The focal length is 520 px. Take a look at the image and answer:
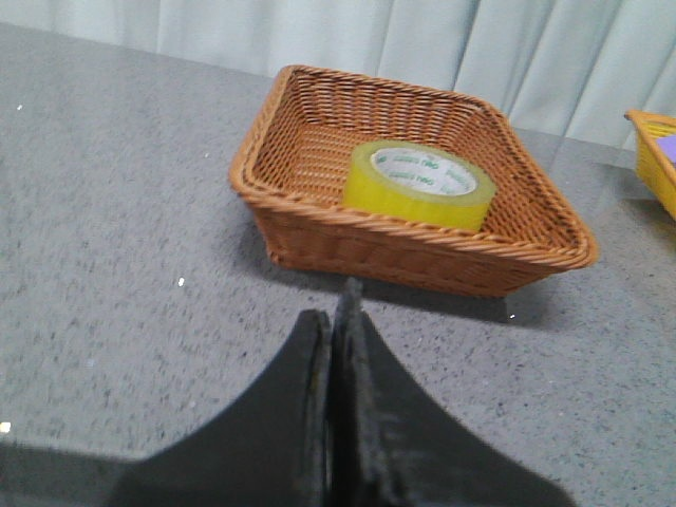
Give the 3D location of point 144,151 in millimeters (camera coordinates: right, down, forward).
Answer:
(-176, -71, 470)

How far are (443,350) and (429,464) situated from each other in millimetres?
268

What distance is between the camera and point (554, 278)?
41.7cm

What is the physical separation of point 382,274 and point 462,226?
6.3 centimetres

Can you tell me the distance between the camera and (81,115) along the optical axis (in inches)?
20.13

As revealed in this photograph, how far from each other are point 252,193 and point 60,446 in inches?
6.04

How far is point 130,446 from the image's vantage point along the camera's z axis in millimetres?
225

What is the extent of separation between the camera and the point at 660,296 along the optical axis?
426 millimetres

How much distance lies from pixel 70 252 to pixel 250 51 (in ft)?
1.65

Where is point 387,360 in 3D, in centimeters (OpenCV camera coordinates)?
(0.8, 2.2, 8.9)

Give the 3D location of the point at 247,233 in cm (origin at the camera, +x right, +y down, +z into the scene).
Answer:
(-6.8, 0.3, 38.5)

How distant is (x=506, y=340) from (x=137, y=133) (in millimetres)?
381

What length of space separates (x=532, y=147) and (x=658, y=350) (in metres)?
0.41

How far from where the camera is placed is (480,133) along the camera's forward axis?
1.834 feet

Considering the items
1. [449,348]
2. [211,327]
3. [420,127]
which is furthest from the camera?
[420,127]

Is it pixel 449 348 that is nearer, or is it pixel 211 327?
pixel 211 327

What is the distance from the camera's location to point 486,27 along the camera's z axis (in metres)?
0.71

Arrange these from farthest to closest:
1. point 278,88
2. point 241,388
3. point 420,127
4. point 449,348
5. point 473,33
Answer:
point 473,33
point 420,127
point 278,88
point 449,348
point 241,388

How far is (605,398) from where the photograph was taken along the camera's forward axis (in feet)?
1.01

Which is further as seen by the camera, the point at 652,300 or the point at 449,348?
the point at 652,300

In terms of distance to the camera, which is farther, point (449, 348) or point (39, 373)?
point (449, 348)

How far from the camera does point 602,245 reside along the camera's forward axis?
48.8cm

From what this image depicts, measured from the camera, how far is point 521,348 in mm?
334
